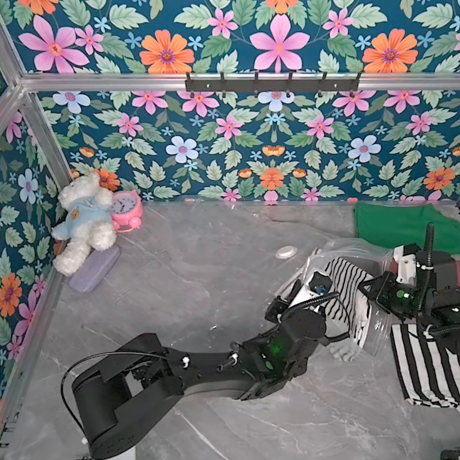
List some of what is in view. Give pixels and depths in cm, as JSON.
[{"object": "lilac pouch", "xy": [97, 264], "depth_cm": 104.5}, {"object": "pink alarm clock", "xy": [127, 207], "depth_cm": 118.8}, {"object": "white teddy bear", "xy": [87, 223], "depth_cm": 107.8}]
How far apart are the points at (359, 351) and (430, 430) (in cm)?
20.6
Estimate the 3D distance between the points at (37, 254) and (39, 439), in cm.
46.6
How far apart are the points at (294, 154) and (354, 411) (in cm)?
66.7
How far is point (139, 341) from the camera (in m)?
0.50
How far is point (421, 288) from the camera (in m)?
0.70
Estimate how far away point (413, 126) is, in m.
1.07
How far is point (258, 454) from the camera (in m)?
0.80
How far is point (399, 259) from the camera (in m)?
0.82
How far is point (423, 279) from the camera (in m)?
0.68
